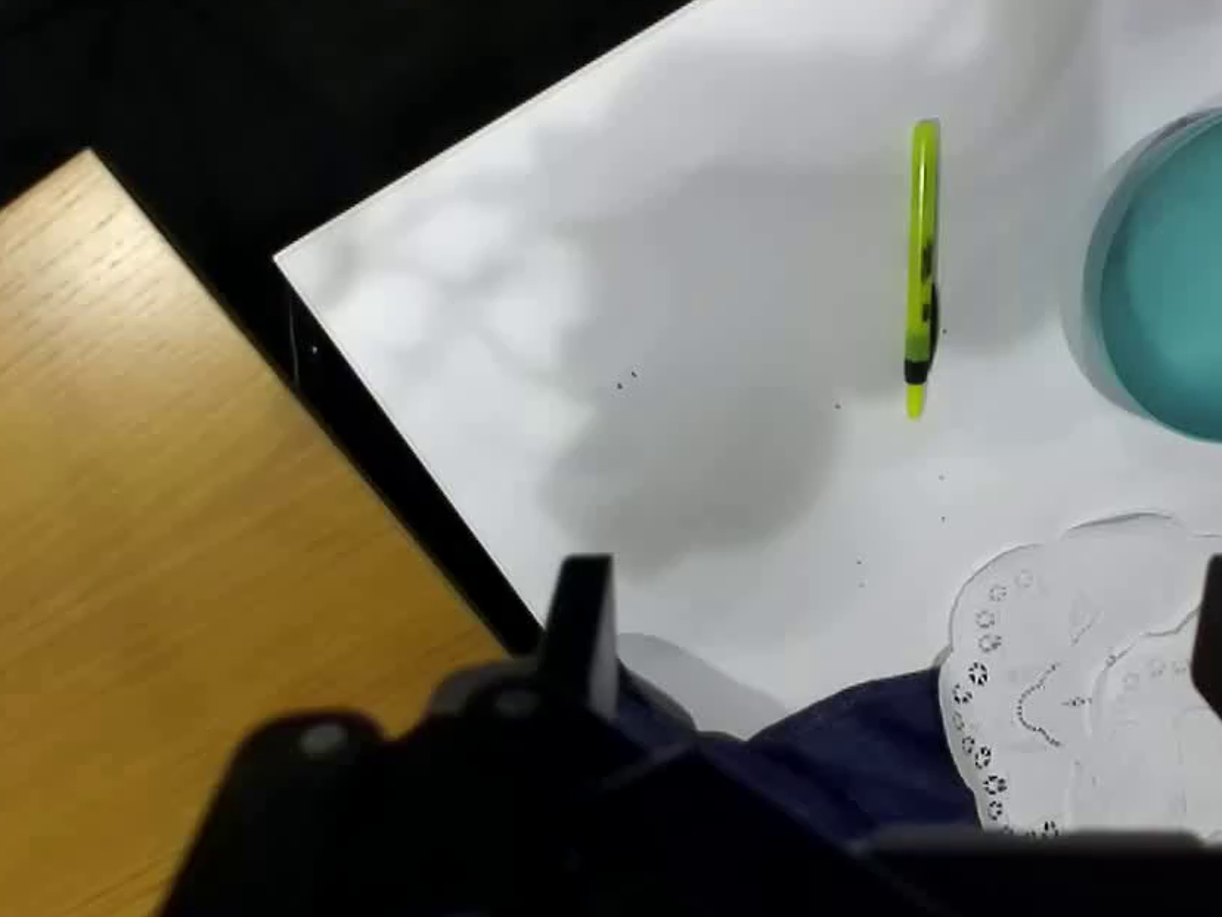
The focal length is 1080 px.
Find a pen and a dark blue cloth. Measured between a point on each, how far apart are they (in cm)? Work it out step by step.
Pen: pixel (923, 208), depth ≈ 55.0 cm
Dark blue cloth: pixel (850, 762), depth ≈ 65.9 cm
Offset across the image ≈ 31.1 cm
Depth offset = 65.9 - 55.0 = 10.9 cm
Total distance = sqrt(offset across the image^2 + depth offset^2) = sqrt(31.1^2 + 10.9^2) = 33.0 cm
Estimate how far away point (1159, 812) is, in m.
0.676
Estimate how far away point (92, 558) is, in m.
0.595
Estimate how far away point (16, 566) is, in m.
0.593
